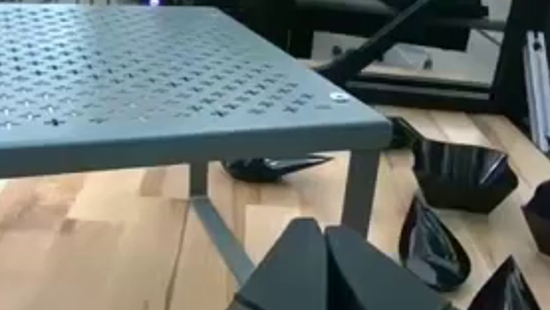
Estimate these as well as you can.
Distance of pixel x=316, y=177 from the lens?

576 millimeters or so.

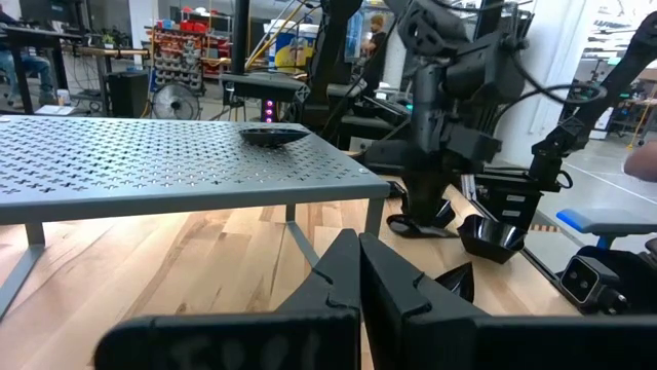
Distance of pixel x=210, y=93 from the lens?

3450 millimeters or so.

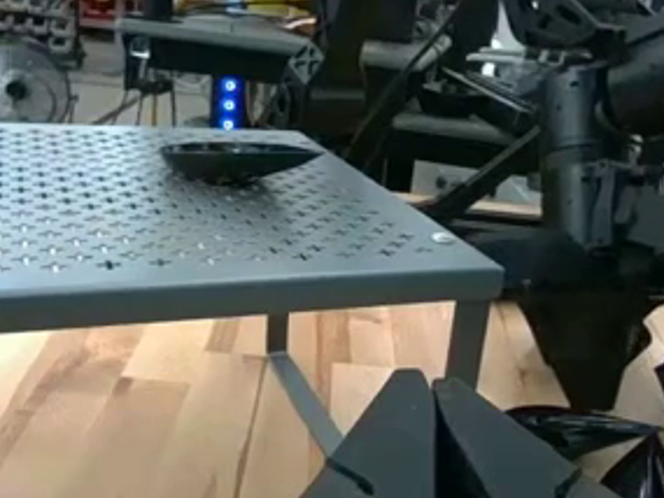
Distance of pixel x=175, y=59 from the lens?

1042 millimeters or so.

